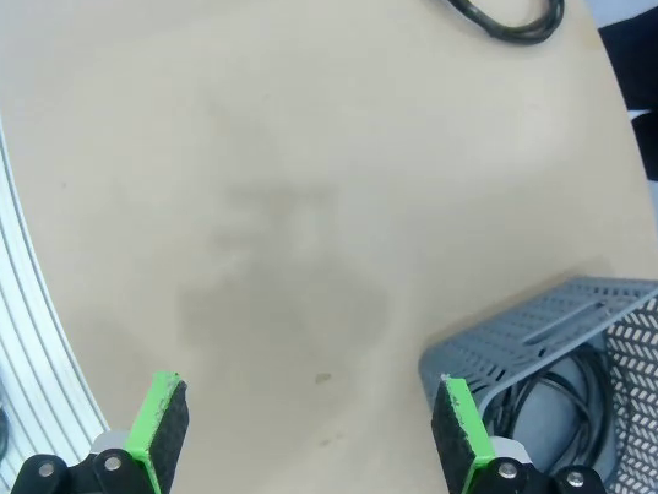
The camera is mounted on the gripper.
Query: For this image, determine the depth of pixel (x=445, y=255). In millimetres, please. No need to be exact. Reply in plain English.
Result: It's roughly 367 mm from the lens.
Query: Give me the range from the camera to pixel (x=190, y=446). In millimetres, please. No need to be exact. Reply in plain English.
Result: Close to 338 mm.
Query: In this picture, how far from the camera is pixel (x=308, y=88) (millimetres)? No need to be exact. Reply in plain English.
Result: The camera is 343 mm from pixel (x=308, y=88).
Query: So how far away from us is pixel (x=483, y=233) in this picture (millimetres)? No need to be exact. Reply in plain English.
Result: About 372 mm from the camera.
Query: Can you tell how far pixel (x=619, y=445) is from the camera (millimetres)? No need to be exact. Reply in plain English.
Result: About 401 mm from the camera.
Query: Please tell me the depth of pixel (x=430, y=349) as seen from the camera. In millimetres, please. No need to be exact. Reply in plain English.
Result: About 362 mm.
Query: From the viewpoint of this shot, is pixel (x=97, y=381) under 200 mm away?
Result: no
